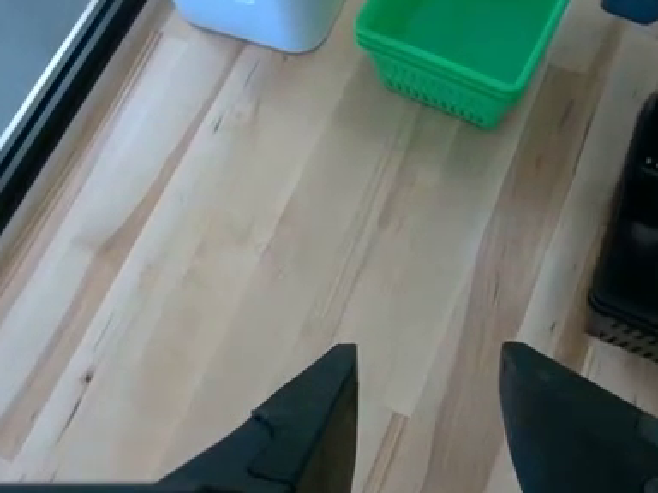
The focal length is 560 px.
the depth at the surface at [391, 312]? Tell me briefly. 36.0 cm, roughly.
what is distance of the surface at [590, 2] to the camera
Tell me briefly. Depth: 41.9 cm.
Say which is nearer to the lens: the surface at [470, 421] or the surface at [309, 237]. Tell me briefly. The surface at [470, 421] is closest.
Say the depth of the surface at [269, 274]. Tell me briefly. It's about 38.0 cm away.
